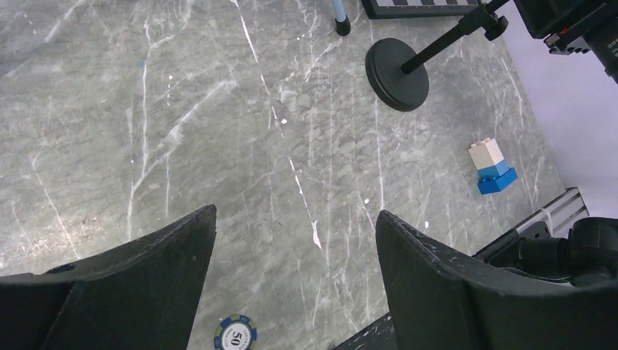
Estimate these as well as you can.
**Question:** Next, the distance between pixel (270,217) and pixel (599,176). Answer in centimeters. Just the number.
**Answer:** 70.6

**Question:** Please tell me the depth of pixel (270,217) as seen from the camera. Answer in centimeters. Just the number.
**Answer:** 33.4

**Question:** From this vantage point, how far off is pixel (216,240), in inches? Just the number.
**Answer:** 11.9

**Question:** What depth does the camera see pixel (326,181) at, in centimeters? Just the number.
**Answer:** 37.8

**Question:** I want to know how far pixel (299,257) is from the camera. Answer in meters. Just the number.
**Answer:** 0.340

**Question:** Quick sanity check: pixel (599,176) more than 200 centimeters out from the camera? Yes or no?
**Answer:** No.

